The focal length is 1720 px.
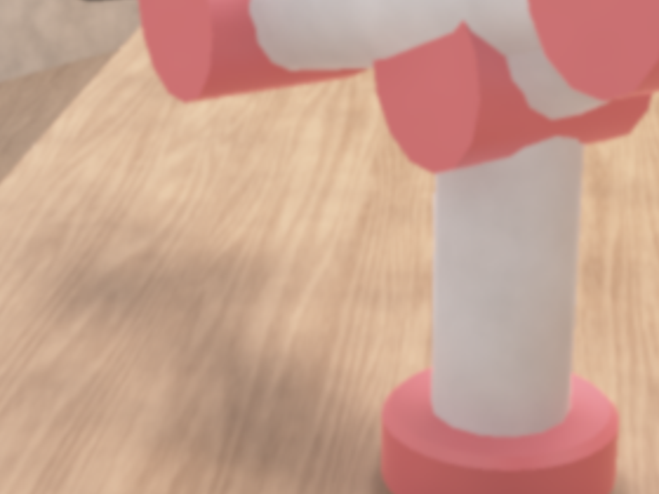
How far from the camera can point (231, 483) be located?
2.437ft

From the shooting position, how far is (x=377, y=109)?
1265 millimetres

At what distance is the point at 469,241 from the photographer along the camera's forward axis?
68.1cm

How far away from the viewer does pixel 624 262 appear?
98.0 cm

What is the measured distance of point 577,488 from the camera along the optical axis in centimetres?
70.1

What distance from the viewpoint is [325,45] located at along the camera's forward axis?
0.701 meters

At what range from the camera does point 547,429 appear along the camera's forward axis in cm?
71.1
